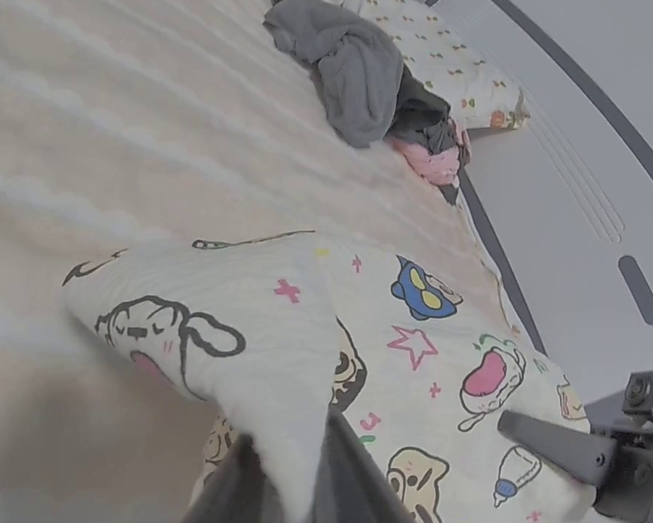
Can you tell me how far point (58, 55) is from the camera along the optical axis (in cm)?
20.5

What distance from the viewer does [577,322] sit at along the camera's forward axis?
739 mm

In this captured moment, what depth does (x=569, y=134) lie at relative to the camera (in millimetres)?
832

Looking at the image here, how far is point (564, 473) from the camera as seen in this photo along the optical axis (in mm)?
185

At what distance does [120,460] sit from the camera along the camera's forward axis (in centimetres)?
14.4

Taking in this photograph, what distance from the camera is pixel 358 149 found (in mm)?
545

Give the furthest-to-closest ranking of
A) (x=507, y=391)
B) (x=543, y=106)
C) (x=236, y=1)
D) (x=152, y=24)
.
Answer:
(x=543, y=106), (x=236, y=1), (x=152, y=24), (x=507, y=391)

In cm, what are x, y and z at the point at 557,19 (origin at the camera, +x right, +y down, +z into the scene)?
(72.0, -70.4, 90.2)

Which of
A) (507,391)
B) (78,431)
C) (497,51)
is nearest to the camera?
(78,431)

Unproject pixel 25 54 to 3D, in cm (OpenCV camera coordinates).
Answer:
(-20.4, -13.6, 18.4)

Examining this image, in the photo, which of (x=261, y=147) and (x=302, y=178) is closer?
(x=261, y=147)

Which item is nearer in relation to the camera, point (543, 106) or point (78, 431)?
point (78, 431)

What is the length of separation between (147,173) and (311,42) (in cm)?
41.9

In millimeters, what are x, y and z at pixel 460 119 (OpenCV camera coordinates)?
(343, -348, 881)

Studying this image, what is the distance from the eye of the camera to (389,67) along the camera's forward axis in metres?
0.52

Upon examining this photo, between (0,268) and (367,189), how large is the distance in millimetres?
420

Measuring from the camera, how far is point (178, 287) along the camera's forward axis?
0.335 feet

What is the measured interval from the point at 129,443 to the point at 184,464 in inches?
1.22

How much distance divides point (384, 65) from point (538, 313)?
0.64 m

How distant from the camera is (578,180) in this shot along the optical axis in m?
0.80

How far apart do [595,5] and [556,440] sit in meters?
1.24

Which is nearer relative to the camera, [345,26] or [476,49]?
[345,26]

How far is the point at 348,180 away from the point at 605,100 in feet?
2.65
